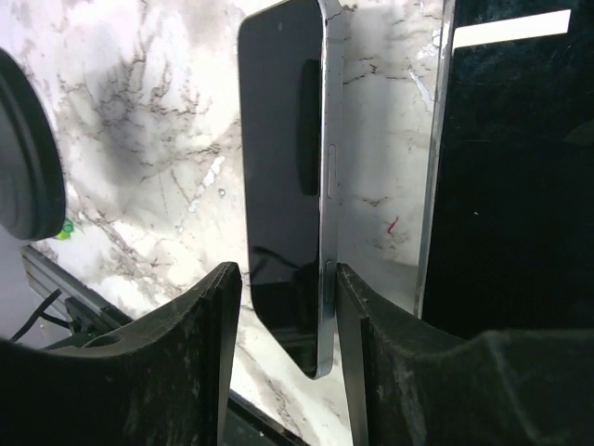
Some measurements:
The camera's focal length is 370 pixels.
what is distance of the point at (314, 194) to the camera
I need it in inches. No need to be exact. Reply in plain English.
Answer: Relative to the camera, the point at (314, 194) sits at a depth of 5in.
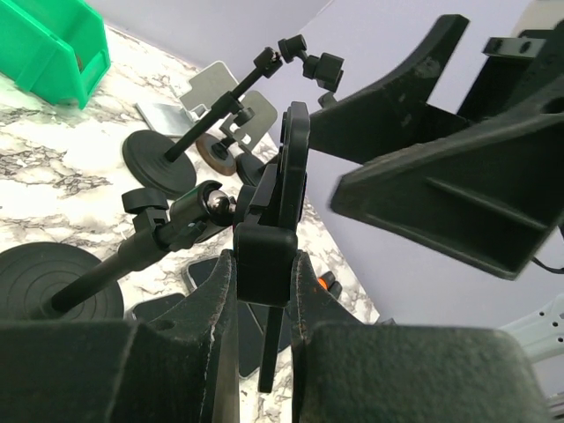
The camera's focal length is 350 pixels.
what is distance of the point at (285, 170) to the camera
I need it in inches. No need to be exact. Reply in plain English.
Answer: Relative to the camera, the point at (285, 170) sits at a depth of 5in.
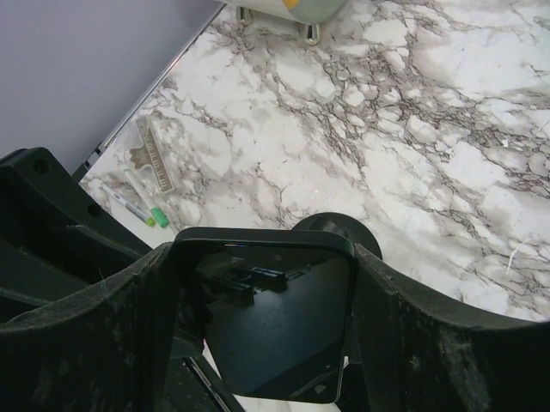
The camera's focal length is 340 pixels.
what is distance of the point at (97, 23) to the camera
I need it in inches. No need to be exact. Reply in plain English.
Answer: Relative to the camera, the point at (97, 23) sits at a depth of 19in.
